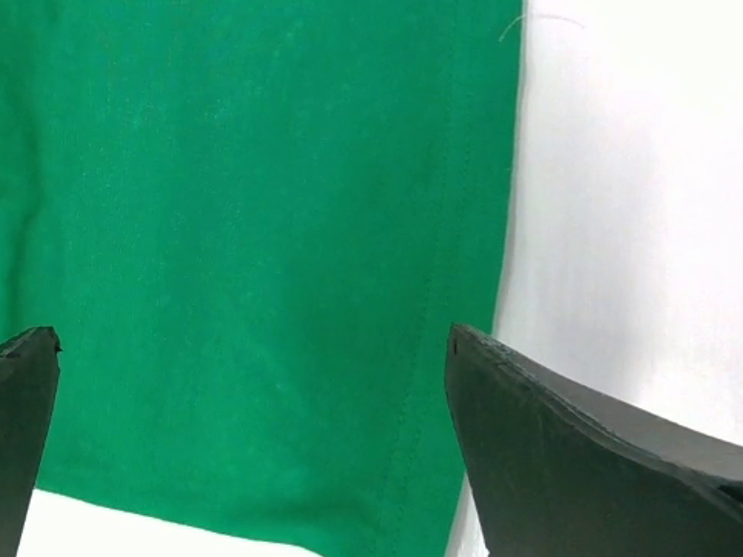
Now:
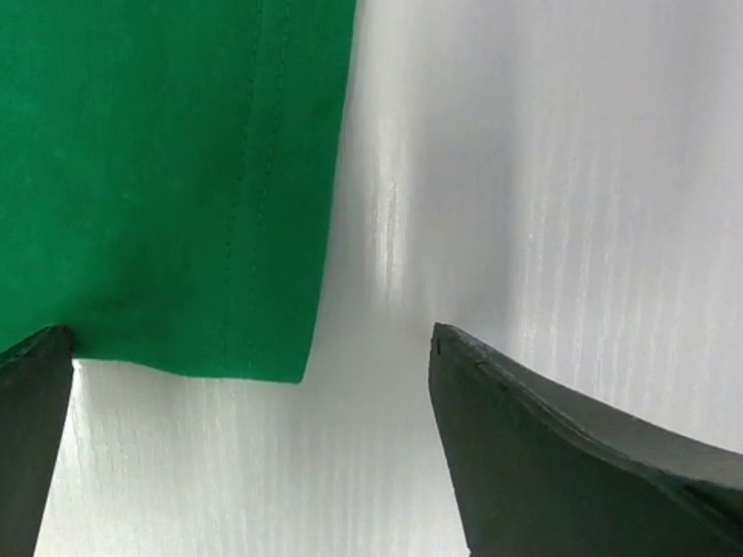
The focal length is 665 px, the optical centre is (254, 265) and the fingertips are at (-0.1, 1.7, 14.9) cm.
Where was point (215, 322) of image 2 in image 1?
[369, 528]
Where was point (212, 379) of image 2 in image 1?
out of view
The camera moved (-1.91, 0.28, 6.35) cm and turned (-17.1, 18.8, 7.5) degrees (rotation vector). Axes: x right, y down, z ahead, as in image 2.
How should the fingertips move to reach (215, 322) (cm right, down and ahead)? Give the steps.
Same point in image 1: (369, 528)
Lens distortion: small
Corrected for the turn = (369, 528) rotated by (17.1, -18.8, -7.5) degrees = (166, 313)
Disparity in x = 166 - 215 = -49 px
Pixels from centre = 166 - 254 = -88 px
Depth = (focal length * move right - pixels from centre * move ahead) / disparity = (665 * (-1.91) - (-88) * 6.35) / (-49) = (-1270.15 - (-558.8)) / (-49) = -711.35 / (-49) = 14.5 cm
Right of the camera = (x - centre x) * depth / focal length = (215 - 254) * 14.5 / 665 = -0.9 cm
Down from the camera = (y - centre y) * depth / focal length = (322 - 265) * 14.5 / 665 = 1.2 cm
From the fingertips = (right, down, depth) - fingertips = (-0.9, 1.2, 14.5) - (-0.1, 1.7, 14.9) = (-0.8, -0.5, -0.4) cm
If I closed now, would that point be between the fingertips? yes
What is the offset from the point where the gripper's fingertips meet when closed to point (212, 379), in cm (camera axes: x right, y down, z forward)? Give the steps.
Same point in image 1: out of view, so can't triangulate
Depth ≈ 15.7 cm
Right of the camera = (x - centre x) * depth / focal length = (212 - 254) * 15.7 / 665 = -1.0 cm
Down from the camera = (y - centre y) * depth / focal length = (379 - 265) * 15.7 / 665 = 2.7 cm
From the fingertips = (right, down, depth) - fingertips = (-1.0, 2.7, 15.7) - (-0.1, 1.7, 14.9) = (-0.9, 1.0, 0.8) cm
If I closed now, would that point be between the fingertips? maybe
